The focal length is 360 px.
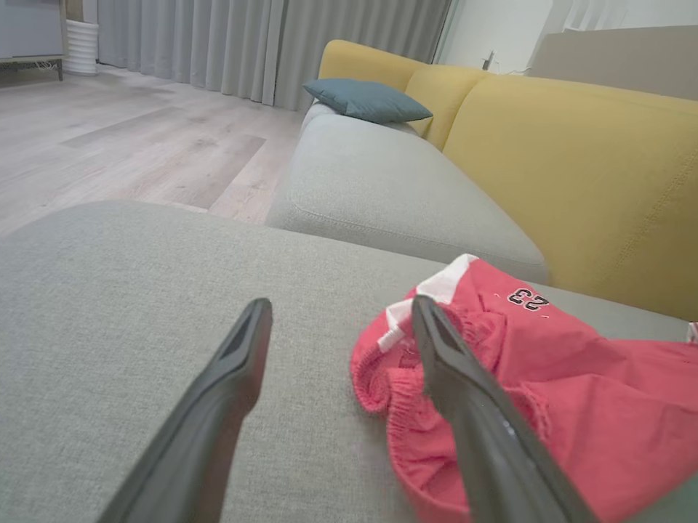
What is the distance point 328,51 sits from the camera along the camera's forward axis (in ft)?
8.765

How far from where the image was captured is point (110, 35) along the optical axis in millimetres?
3161

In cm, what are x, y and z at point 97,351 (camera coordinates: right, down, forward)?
(-16.4, 5.9, 22.1)

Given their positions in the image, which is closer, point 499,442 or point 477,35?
point 499,442

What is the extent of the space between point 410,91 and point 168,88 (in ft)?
6.700

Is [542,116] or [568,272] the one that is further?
[542,116]

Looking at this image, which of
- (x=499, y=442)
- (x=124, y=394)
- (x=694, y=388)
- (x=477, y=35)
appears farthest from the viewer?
(x=477, y=35)

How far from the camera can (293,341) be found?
0.268 meters

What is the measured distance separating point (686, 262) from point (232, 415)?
811mm

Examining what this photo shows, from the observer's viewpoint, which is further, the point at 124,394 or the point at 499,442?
the point at 124,394

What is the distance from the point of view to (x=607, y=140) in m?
0.699

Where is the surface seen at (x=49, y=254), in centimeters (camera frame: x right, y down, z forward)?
(-26.7, -0.7, 30.3)

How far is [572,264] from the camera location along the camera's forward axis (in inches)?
27.82

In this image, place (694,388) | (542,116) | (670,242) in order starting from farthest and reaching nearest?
(542,116)
(670,242)
(694,388)

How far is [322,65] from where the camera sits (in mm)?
2696

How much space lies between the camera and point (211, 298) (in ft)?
0.955

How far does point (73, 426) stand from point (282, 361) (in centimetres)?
12.4

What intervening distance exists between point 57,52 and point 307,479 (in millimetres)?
3212

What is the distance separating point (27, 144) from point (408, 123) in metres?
1.734

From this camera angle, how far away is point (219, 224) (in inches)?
17.11

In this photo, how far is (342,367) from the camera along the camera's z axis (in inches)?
10.11

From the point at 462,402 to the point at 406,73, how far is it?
9.617 feet

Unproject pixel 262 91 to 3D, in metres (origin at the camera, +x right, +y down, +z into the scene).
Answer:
(-0.828, -1.634, 3.448)
